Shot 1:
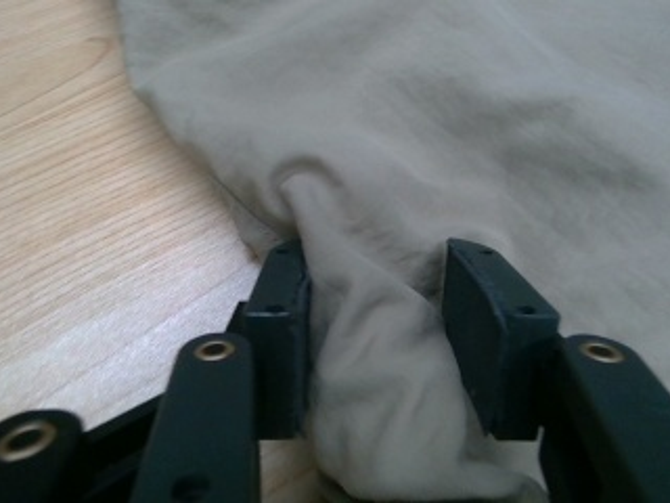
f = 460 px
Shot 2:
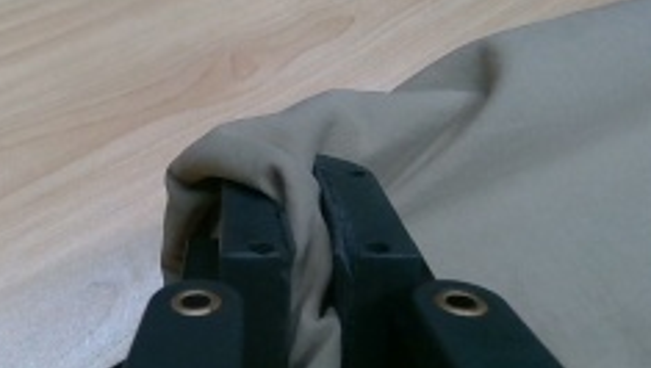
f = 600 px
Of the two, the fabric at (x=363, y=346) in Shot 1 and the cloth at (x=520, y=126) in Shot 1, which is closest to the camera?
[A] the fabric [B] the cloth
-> A
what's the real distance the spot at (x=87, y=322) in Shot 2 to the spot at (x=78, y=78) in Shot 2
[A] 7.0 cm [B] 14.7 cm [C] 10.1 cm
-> C
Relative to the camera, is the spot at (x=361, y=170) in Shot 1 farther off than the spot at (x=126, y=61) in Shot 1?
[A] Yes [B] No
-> B
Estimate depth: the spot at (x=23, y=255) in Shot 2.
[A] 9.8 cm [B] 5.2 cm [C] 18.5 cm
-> C
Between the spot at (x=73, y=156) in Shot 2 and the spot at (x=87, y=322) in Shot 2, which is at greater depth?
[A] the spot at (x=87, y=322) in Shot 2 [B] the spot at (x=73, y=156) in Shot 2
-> B
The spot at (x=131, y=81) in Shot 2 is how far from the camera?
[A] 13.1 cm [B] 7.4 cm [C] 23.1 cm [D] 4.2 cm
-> C
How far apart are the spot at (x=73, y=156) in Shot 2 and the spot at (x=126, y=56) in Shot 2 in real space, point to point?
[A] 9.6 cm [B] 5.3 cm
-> B
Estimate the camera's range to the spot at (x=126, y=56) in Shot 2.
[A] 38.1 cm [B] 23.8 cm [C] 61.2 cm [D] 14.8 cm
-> B
